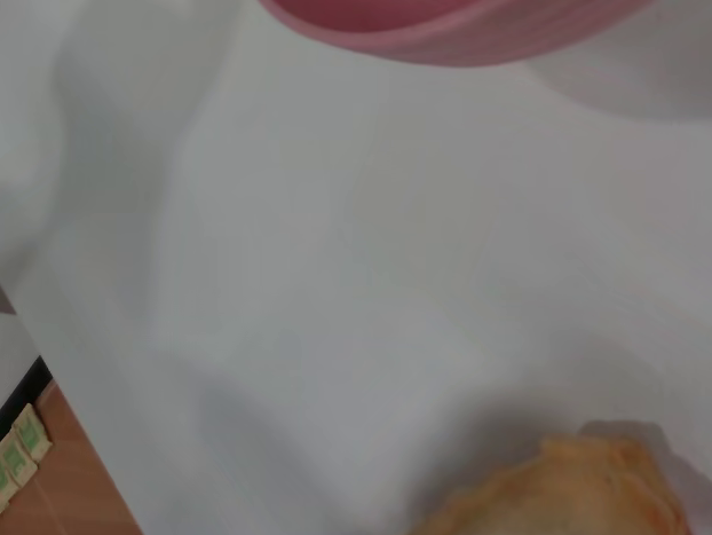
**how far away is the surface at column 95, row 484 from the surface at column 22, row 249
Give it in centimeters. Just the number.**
126.5

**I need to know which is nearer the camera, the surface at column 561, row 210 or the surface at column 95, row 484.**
surface at column 561, row 210

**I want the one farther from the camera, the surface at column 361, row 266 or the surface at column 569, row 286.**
surface at column 361, row 266

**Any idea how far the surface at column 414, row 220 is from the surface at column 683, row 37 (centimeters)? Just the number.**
11.2

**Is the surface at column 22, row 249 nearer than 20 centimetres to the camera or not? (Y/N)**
N.

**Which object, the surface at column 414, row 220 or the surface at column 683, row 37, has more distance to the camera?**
surface at column 414, row 220

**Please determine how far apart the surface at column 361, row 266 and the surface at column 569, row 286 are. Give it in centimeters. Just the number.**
8.4

